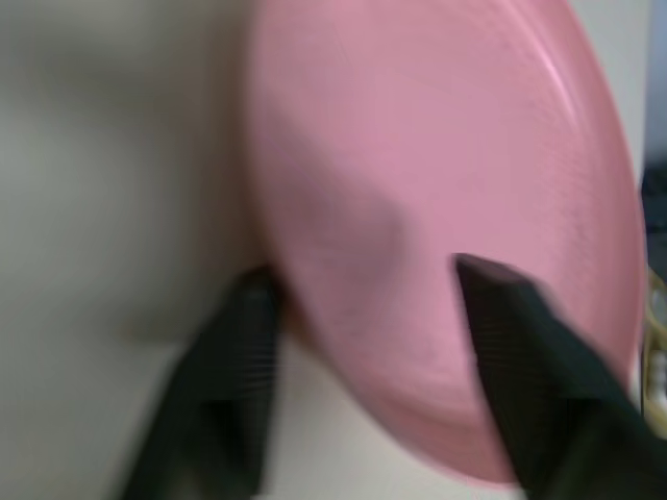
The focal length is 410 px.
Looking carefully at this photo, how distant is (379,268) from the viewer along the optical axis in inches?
4.63

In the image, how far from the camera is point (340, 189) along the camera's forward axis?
0.116 m

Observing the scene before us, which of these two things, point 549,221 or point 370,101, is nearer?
point 370,101

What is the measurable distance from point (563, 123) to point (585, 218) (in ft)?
0.152

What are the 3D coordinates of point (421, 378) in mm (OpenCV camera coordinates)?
(26, 35, 112)

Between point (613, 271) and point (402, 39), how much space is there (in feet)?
0.487

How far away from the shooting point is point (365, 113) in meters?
0.125

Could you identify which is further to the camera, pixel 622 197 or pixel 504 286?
pixel 622 197

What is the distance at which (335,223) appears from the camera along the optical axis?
113 mm

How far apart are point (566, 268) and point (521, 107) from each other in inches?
2.95

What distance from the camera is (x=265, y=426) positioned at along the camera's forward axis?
7.5 centimetres

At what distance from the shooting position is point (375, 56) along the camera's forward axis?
0.131 meters

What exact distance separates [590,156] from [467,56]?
85 mm

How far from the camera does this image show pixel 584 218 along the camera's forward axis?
19.2 centimetres

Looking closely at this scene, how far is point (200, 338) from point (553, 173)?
181mm

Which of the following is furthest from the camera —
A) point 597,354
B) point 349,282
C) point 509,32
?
point 509,32

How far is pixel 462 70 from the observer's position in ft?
0.532

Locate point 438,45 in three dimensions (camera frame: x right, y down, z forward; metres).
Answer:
(0.041, -0.077, 0.153)

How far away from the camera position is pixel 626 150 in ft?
0.650

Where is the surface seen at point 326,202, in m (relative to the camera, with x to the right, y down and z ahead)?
(0.000, -0.013, 0.113)

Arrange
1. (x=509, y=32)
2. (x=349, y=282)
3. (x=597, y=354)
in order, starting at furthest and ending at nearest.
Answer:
(x=509, y=32) > (x=349, y=282) > (x=597, y=354)

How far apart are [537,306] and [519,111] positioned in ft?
0.453

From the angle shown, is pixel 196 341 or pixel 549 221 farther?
pixel 549 221
